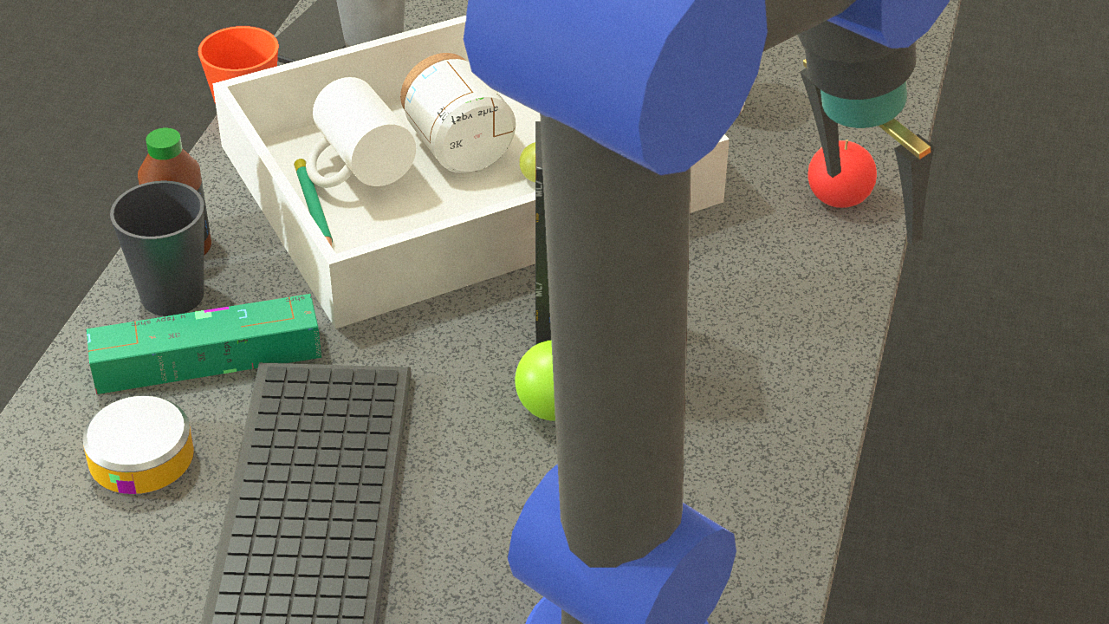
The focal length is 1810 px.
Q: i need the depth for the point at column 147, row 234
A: 1.62 m
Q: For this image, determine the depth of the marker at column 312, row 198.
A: 1.72 m
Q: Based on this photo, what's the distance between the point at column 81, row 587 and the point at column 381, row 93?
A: 0.65 m
